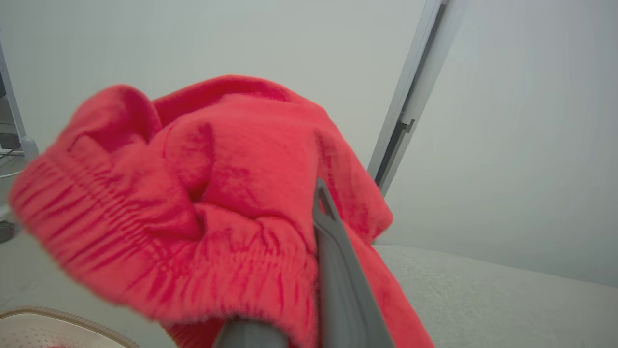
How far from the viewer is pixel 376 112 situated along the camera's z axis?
0.55 m

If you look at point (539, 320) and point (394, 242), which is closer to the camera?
point (539, 320)

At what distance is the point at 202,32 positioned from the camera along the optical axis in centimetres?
49.3

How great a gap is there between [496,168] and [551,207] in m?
0.23

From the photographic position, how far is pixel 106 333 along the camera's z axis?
0.35 meters

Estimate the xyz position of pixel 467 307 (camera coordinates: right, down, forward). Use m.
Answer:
(0.202, 0.170, 0.288)

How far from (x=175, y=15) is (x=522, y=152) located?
2.829ft

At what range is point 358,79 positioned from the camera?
1.706 feet

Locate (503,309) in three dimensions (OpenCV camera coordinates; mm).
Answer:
(254, 177, 289)

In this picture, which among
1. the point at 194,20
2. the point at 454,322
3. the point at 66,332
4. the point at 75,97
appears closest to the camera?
the point at 454,322

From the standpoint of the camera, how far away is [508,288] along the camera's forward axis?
32.8cm

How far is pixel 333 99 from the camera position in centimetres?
54.3

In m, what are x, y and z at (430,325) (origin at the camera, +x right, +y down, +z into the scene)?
(0.142, 0.176, 0.264)

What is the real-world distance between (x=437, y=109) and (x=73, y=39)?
2.799 ft

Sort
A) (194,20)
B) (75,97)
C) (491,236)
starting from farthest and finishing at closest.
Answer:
(491,236) > (75,97) > (194,20)

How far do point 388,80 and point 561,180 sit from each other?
0.55m

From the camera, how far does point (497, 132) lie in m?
0.55

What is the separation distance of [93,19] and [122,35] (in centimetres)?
7.2

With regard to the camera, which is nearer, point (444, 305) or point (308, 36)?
point (444, 305)

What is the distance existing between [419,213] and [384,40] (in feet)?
1.54

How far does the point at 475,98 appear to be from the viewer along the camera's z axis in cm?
51.9

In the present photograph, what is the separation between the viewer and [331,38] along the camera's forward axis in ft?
1.60

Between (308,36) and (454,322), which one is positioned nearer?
(454,322)
